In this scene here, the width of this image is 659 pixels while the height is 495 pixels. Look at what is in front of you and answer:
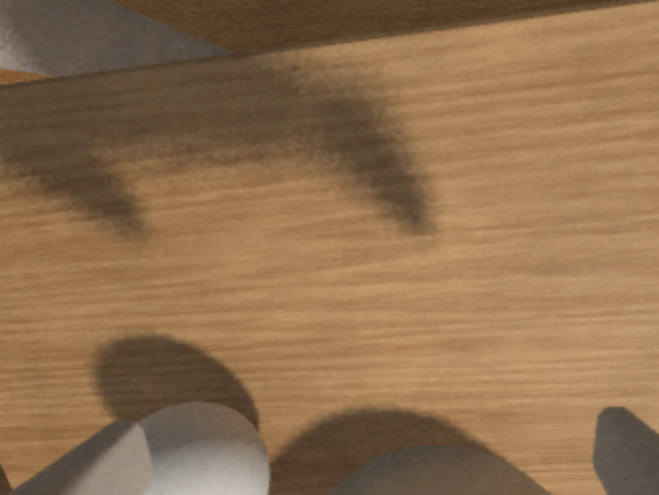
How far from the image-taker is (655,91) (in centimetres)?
10.5

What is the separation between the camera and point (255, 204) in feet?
0.485

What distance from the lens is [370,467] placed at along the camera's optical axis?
0.162 metres

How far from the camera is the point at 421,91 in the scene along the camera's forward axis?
0.405 ft

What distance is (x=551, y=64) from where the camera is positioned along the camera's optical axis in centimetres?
11.1

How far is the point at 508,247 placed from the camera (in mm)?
129

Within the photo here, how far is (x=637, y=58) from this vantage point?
4.12 inches

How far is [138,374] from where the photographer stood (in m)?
0.181

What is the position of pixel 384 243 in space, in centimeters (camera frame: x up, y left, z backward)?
(0.1, -2.2, -14.0)

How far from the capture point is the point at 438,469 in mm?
145
